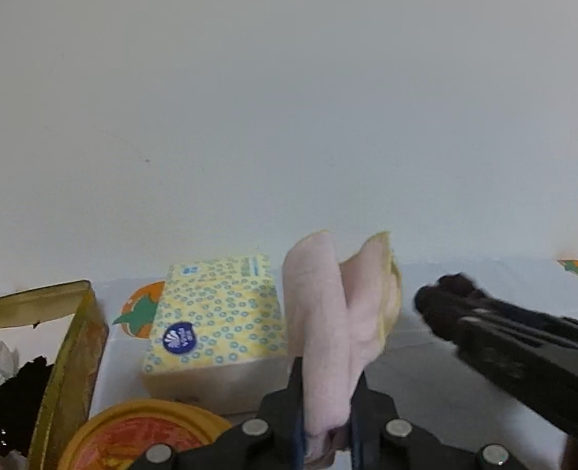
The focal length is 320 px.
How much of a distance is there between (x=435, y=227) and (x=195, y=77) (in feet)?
0.962

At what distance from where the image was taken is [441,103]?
269mm

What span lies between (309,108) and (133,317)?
0.238 meters

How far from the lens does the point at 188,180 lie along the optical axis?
11.07 inches

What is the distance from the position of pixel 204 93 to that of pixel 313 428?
0.262 meters

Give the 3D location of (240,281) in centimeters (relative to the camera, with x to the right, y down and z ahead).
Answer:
(-3.2, 3.0, 20.4)

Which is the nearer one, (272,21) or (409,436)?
(409,436)

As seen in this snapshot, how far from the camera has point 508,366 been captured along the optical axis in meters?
0.085

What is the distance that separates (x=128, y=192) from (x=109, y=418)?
221 mm

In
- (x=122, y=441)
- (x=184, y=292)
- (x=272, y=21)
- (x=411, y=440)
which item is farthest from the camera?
(x=272, y=21)

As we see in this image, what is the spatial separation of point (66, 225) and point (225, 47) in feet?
0.766

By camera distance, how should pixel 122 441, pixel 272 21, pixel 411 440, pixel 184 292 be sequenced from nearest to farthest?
1. pixel 411 440
2. pixel 122 441
3. pixel 184 292
4. pixel 272 21

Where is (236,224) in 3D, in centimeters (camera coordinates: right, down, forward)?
(-5.2, -1.1, 30.6)

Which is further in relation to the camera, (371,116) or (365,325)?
(371,116)

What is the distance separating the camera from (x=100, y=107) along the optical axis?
0.778ft

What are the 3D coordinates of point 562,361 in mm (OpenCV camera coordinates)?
(83, 35, 63)

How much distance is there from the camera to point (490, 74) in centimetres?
25.4

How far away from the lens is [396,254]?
342 mm

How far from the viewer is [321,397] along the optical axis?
8.0 centimetres

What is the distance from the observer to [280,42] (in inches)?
9.30

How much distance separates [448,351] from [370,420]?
0.577 ft

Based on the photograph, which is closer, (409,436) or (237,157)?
(409,436)

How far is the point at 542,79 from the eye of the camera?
252 mm
